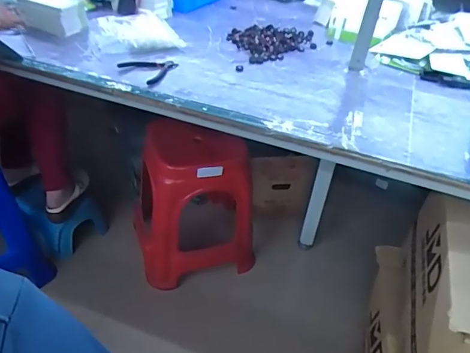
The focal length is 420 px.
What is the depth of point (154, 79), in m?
1.065
